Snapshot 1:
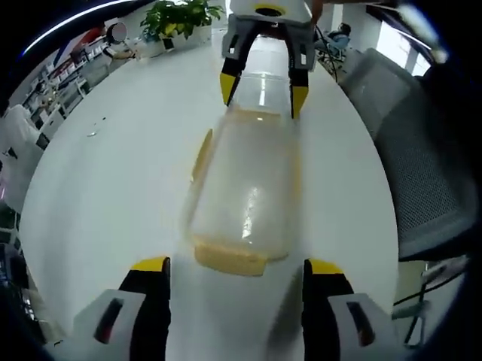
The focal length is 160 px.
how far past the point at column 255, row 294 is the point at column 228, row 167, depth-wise approximately 6.0 cm
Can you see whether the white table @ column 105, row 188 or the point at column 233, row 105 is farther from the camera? the point at column 233, row 105
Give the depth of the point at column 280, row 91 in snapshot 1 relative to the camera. approximately 26.0 cm
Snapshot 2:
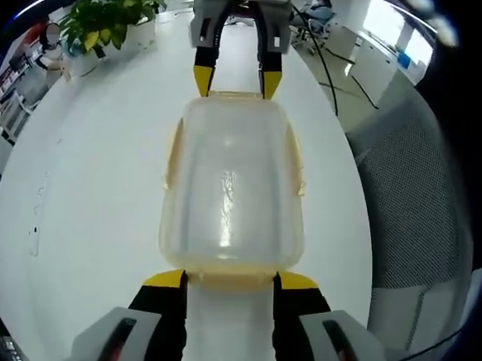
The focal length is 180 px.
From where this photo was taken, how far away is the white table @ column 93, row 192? approximately 19.5 cm
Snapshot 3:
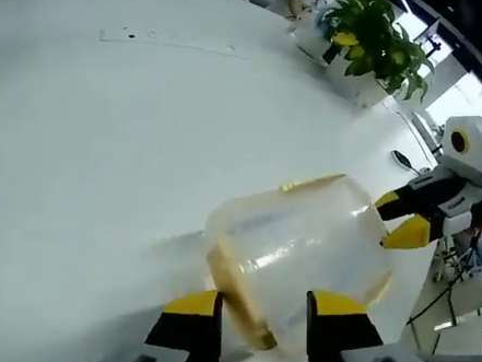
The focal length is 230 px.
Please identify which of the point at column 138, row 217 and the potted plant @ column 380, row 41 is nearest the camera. the point at column 138, row 217
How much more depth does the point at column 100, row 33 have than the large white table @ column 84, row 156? approximately 9.1 cm
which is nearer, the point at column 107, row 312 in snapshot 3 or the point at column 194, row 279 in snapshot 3 the point at column 107, row 312 in snapshot 3
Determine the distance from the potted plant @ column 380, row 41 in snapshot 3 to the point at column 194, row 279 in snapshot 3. approximately 64.2 cm
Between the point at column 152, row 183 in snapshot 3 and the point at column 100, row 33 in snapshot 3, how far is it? approximately 29.3 cm
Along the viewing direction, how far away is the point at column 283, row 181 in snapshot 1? approximately 16.9 cm
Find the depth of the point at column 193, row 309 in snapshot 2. approximately 14.7 cm
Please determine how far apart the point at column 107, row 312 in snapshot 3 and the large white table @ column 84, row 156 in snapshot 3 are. approximately 13.2 cm
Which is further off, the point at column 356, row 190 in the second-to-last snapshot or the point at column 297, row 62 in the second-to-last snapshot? the point at column 297, row 62 in the second-to-last snapshot
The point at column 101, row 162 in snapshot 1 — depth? approximately 20.0 cm
